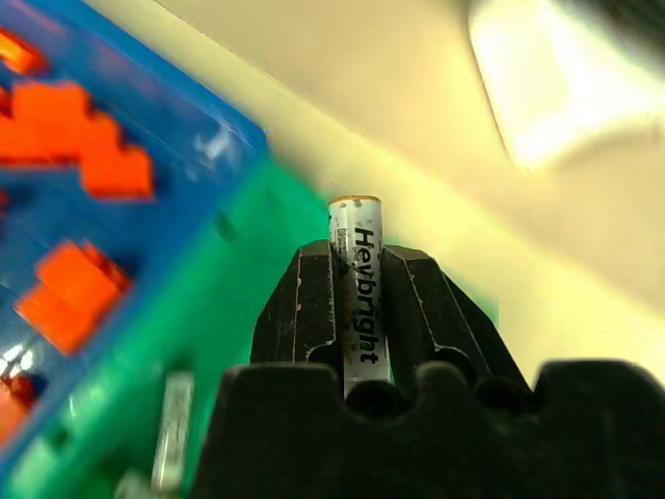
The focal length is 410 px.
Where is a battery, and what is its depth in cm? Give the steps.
Position in the image: (179, 392)
Edge pixels: (160, 429), (187, 433)
Size in pixels = sqrt((187 - 160)^2 + (433 - 429)^2) = 27 px
True size: about 1.1 cm
Depth = focal length * true size / size in pixels = 410 * 1.1 / 27 = 16.7 cm
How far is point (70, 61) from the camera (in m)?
0.204
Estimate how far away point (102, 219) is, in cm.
19.9
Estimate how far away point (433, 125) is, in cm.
27.0
